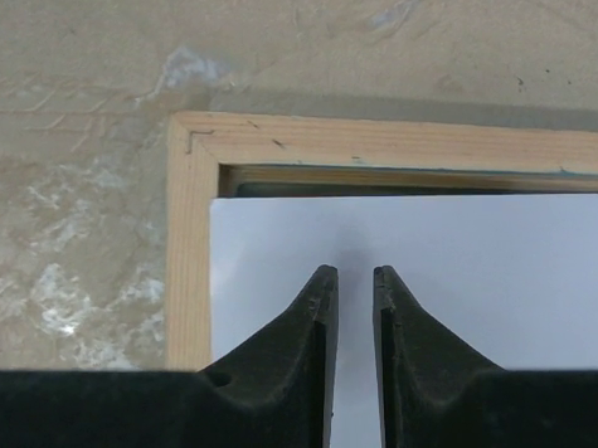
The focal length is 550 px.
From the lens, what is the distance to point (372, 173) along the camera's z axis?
0.169 metres

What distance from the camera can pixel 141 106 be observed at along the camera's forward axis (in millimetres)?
176

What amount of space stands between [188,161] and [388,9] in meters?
0.087

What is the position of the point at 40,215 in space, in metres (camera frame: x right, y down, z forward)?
(-0.077, -0.002, 0.174)

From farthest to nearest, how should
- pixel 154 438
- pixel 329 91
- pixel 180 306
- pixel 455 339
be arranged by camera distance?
pixel 329 91, pixel 180 306, pixel 455 339, pixel 154 438

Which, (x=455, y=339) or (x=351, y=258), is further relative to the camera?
(x=351, y=258)

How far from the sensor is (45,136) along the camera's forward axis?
0.570 feet

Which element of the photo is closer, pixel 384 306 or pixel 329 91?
pixel 384 306

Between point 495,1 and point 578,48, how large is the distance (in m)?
0.036

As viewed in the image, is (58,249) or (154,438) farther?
(58,249)

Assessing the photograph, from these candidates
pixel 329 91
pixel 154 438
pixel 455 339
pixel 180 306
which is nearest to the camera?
pixel 154 438

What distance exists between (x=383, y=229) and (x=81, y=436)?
0.487ft

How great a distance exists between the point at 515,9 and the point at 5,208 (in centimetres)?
18.1

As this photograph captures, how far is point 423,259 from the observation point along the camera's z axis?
17.9 centimetres

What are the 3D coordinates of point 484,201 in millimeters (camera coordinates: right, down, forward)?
(63, -7, 179)

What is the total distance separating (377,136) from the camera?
0.537 ft

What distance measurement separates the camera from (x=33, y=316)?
0.571 feet

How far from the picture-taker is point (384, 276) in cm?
13.1

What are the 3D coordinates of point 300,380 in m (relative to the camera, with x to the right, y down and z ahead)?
(0.000, 0.022, 0.077)

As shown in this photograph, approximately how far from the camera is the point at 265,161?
161 millimetres

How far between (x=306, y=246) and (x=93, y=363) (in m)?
0.074

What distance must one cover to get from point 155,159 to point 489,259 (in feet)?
0.376

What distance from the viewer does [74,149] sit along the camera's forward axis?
0.175 m
